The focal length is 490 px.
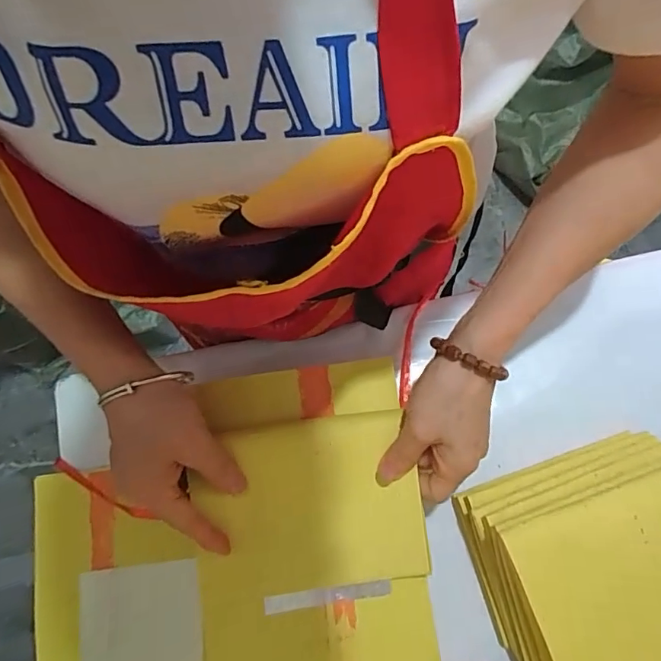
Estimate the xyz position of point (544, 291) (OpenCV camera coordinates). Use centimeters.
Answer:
(13.0, -2.3, 29.0)

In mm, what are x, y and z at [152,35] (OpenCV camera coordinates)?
(-53, -89, 159)

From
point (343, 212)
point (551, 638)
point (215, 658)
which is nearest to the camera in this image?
point (343, 212)

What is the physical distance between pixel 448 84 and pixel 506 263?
0.167 metres

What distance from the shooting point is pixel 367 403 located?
367 millimetres

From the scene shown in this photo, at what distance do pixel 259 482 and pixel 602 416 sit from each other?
29.2 cm

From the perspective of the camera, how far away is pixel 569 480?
0.345m

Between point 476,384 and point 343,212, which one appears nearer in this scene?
point 343,212

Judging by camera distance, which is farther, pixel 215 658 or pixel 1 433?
pixel 1 433

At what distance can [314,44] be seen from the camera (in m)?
0.163

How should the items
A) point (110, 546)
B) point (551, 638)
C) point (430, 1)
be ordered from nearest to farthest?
point (430, 1) < point (551, 638) < point (110, 546)

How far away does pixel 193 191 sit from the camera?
0.628 feet

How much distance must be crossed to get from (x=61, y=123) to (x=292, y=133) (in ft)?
0.239

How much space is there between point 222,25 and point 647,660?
1.362ft

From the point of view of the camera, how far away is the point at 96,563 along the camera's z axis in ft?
1.276

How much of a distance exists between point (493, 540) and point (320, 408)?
153 millimetres

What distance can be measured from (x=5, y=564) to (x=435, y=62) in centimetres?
161.0

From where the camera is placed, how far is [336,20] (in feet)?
0.520

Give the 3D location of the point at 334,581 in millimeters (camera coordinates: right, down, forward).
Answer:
(4, 175, 338)

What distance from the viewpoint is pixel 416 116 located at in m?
0.170

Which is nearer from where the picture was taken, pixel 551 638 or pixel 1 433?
pixel 551 638

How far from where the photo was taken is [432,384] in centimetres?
30.3

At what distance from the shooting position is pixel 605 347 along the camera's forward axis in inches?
16.07
